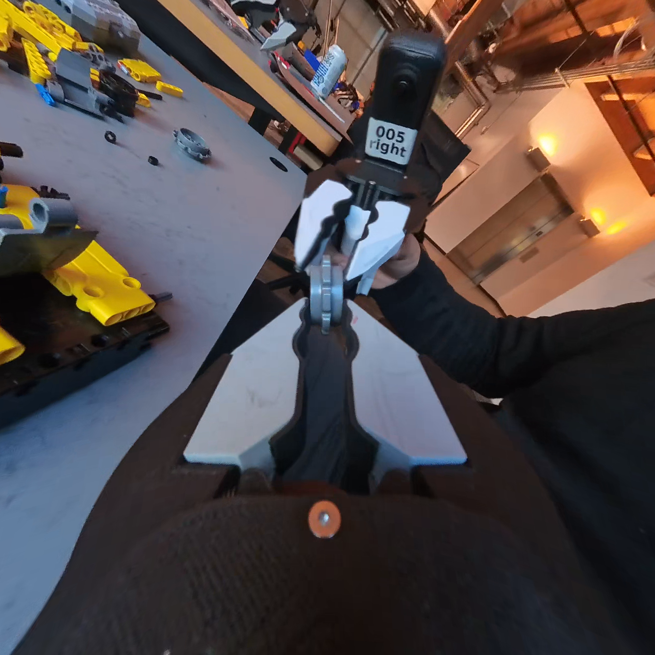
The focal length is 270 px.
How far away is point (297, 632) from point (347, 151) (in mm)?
1121

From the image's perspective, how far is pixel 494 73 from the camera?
4.945 meters

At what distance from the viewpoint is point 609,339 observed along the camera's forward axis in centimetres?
25.9

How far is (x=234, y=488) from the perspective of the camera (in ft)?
0.204

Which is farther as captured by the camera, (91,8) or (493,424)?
(91,8)

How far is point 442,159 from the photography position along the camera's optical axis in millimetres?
1170

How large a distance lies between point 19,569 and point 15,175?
192 millimetres

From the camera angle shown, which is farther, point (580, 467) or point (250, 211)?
point (250, 211)

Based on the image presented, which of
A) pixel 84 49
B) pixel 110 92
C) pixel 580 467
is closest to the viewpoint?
pixel 580 467

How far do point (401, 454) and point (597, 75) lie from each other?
5.451m

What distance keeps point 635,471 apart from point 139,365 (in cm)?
27.3

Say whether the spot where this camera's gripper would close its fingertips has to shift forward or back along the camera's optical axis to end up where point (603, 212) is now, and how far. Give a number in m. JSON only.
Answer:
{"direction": "forward", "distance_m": 4.234}

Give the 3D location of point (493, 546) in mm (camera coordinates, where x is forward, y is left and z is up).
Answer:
(47, -28, -37)

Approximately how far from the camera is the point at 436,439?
0.222 feet

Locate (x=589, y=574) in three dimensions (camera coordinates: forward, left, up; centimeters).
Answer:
(13.6, -13.0, -12.2)

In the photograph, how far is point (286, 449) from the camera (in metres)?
0.071

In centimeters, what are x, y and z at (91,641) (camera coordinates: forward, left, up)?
(3.8, 3.2, -4.3)

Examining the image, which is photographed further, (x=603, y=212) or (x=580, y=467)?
(x=603, y=212)

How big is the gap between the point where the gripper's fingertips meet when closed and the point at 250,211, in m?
0.208

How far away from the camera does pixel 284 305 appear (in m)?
0.407

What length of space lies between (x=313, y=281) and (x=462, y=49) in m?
4.479

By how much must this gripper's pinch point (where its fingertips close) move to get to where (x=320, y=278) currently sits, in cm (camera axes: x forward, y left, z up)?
(-2.5, 0.3, 0.8)

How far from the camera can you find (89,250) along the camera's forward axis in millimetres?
119

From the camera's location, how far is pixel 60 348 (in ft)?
0.314

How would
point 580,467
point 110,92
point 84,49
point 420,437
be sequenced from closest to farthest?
point 420,437
point 580,467
point 110,92
point 84,49

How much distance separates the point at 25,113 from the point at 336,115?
2.423 ft

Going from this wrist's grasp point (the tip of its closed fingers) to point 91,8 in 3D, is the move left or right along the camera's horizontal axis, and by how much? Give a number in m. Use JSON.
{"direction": "left", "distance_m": 0.240}
